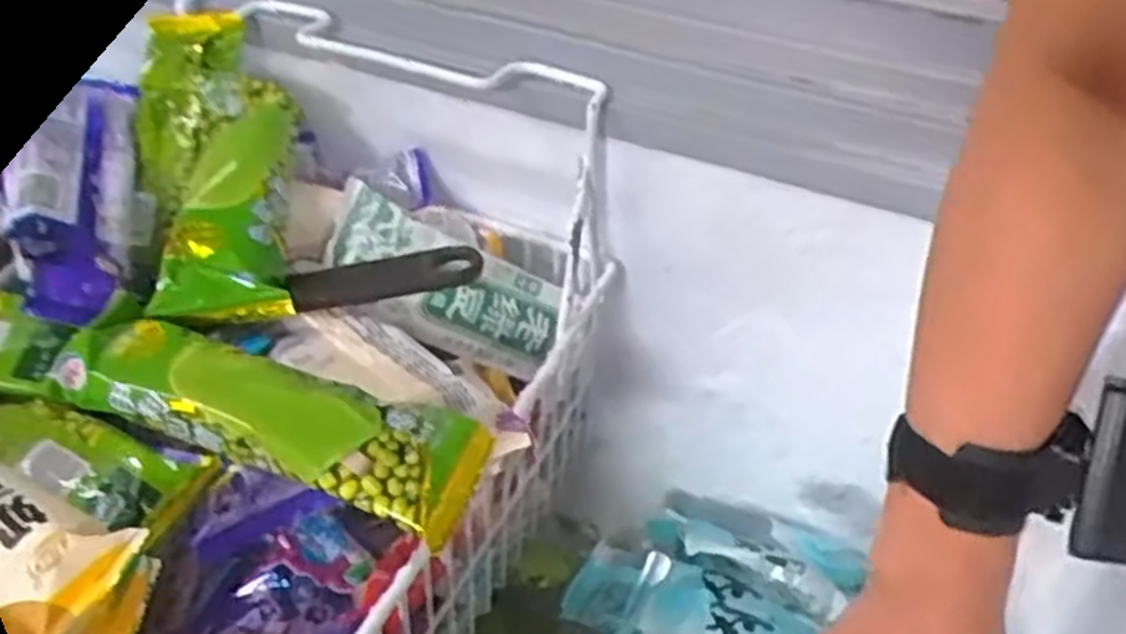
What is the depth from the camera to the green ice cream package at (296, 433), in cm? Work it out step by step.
Edges: (76, 333), (472, 495)
Real size across the view ≈ 18.3 cm
Apparent size = sqrt((472 - 76)^2 + (495 - 333)^2) = 428 px
Focal length ≈ 1000 px
Depth = focal length * real size / apparent size = 1000 * 18.3 / 428 = 42.8 cm
